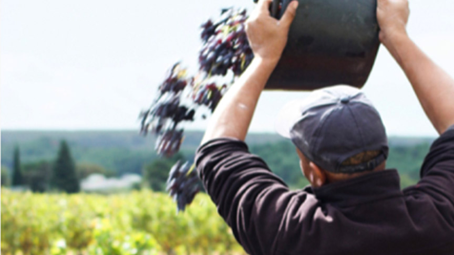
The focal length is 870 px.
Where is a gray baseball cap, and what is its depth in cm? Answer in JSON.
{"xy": [335, 128], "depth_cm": 170.1}
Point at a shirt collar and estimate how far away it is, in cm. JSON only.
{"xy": [360, 188], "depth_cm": 170.5}
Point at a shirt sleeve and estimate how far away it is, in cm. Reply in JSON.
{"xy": [244, 194], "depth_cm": 172.0}
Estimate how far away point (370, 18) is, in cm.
203.6
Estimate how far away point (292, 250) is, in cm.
168.2
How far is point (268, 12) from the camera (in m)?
1.93
